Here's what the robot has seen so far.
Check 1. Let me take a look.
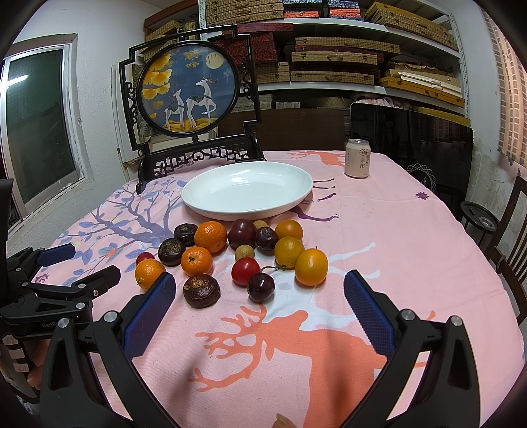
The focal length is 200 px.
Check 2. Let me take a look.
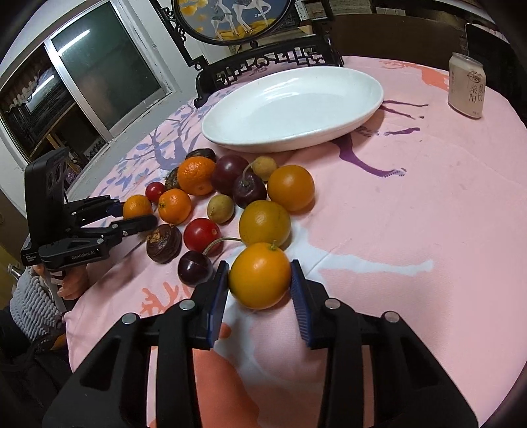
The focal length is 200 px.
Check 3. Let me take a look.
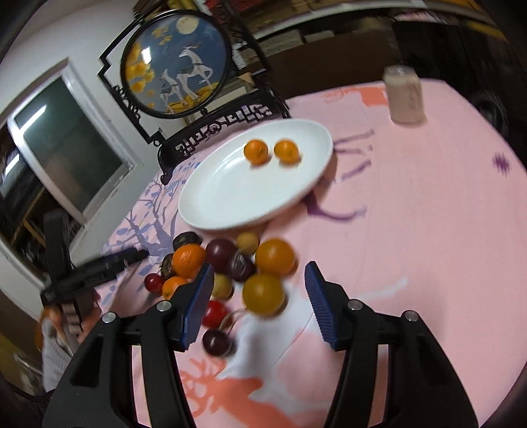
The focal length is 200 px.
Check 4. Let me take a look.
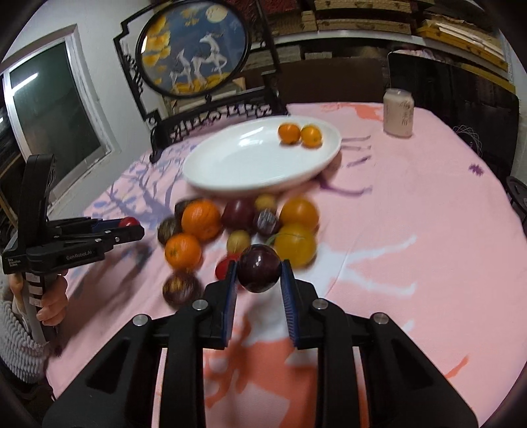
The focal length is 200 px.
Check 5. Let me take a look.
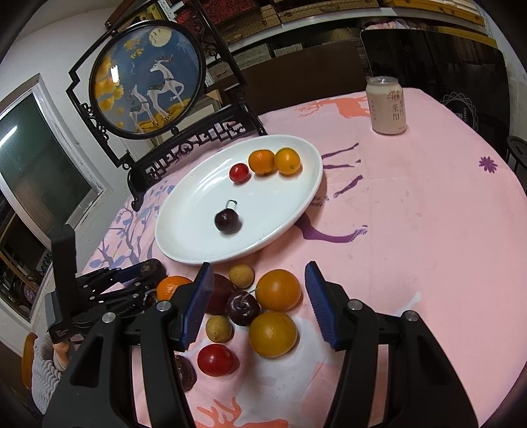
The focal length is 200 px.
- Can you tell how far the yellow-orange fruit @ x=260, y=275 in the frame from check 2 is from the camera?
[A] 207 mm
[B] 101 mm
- B
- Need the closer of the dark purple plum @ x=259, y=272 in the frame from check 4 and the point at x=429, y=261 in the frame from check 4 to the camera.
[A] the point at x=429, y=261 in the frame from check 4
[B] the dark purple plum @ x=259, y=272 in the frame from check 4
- B
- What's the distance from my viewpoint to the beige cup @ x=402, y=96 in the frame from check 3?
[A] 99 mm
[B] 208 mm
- B
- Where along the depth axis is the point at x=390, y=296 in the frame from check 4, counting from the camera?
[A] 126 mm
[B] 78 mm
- A
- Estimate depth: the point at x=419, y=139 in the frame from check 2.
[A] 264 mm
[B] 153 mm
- B
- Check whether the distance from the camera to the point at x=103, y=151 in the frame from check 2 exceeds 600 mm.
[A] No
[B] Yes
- B
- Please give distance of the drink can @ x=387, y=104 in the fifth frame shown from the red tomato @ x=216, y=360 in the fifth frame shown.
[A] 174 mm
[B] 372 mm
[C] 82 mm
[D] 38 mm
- B
